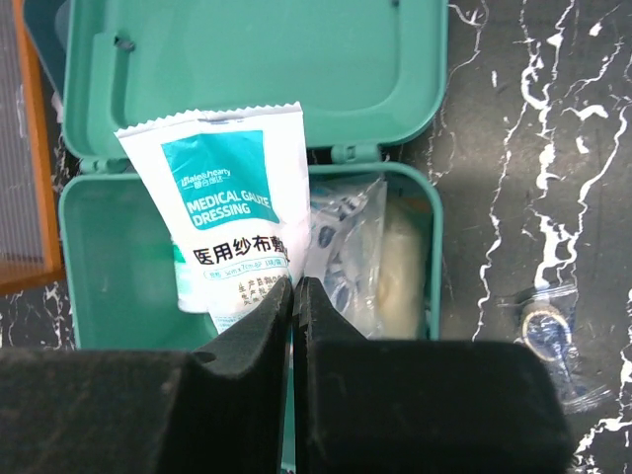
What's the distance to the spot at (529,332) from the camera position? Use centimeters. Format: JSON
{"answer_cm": 26.2}
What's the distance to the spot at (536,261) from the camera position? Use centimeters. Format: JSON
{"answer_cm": 26.1}
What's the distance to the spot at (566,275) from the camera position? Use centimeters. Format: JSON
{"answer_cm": 25.6}
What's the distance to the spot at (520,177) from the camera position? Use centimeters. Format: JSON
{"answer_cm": 25.6}
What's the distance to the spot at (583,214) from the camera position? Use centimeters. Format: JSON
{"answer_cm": 24.8}
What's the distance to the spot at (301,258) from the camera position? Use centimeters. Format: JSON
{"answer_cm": 13.5}
